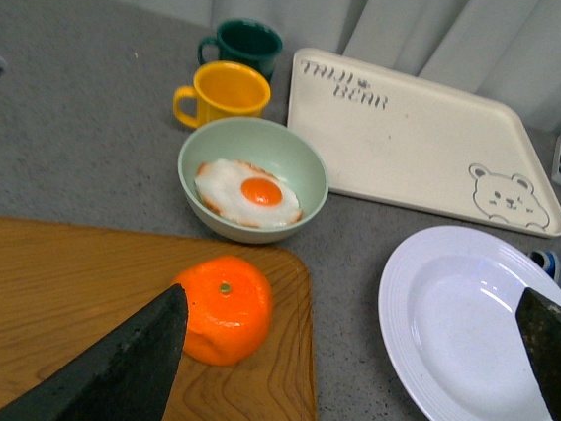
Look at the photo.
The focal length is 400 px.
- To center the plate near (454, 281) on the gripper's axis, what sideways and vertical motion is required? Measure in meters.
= 0.134 to the right, 0.178 down
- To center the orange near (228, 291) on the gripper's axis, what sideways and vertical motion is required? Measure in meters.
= 0.064 to the left, 0.096 down
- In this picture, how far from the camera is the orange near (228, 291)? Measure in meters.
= 0.256
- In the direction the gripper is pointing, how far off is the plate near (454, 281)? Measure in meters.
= 0.239
